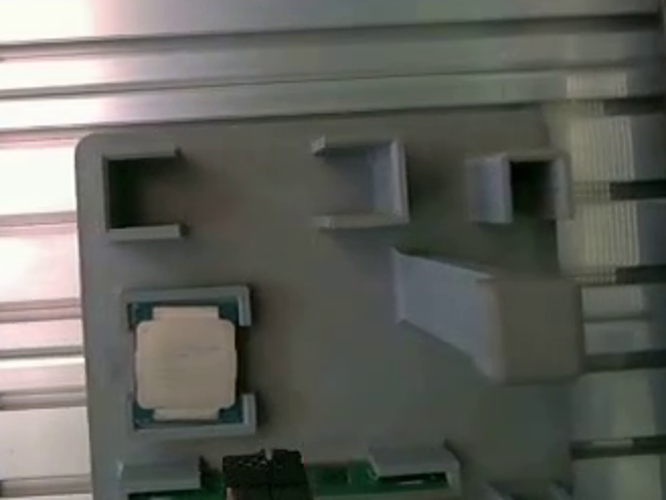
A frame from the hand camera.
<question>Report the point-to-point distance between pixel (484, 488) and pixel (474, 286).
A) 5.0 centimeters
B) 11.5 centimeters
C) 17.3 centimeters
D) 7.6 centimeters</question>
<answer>C</answer>
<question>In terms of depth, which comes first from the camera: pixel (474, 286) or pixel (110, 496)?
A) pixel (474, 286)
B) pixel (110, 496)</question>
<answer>A</answer>
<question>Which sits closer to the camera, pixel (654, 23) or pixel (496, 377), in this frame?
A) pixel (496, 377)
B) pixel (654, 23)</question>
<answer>A</answer>
